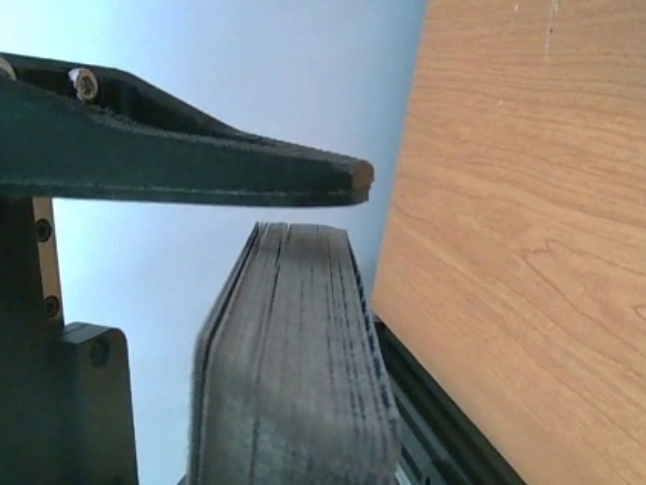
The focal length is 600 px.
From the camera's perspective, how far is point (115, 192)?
84mm

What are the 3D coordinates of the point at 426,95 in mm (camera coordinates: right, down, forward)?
(79, -113, 483)

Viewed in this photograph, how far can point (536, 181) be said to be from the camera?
1.148ft

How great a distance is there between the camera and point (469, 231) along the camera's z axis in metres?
0.413

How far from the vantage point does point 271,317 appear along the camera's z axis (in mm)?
68

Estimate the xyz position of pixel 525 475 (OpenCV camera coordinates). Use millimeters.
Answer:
(114, 132, 339)

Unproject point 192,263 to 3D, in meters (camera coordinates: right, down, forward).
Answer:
(-0.123, 0.020, 0.557)

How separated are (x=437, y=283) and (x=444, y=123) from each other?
0.385 ft

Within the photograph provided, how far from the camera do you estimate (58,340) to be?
0.137 m

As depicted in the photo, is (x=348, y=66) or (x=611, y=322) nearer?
(x=611, y=322)

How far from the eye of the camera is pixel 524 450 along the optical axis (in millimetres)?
342

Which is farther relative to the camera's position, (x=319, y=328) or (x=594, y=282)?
(x=594, y=282)

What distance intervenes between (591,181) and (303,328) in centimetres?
28.1

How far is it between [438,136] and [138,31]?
0.252 meters

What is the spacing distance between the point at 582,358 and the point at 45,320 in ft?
0.863

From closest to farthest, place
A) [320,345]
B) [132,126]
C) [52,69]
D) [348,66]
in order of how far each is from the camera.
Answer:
[320,345]
[132,126]
[52,69]
[348,66]

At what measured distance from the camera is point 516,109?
0.373 metres

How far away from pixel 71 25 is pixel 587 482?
0.471 metres

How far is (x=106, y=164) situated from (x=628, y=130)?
0.890 feet

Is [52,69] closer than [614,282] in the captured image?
Yes

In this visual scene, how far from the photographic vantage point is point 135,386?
57.9cm

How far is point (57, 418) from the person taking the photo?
136 mm

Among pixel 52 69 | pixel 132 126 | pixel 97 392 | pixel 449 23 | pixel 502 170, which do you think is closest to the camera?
pixel 132 126
